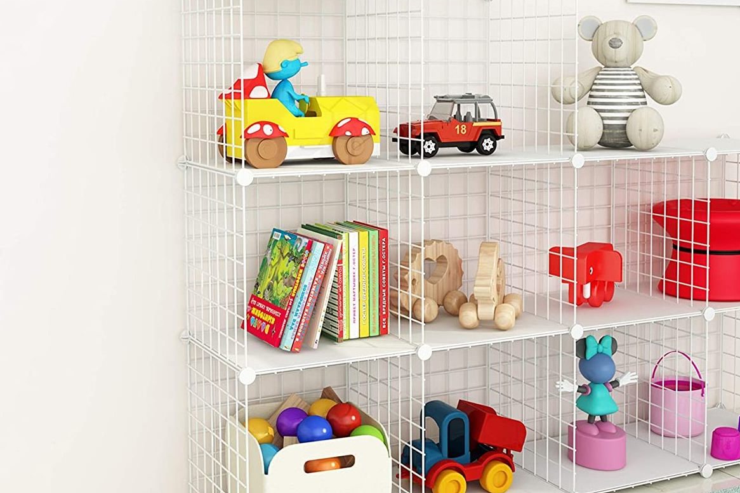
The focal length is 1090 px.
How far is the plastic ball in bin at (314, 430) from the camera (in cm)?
235.7
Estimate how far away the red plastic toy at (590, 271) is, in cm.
271.7
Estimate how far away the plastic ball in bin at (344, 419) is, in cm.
244.7
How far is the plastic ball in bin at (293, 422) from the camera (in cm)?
242.2
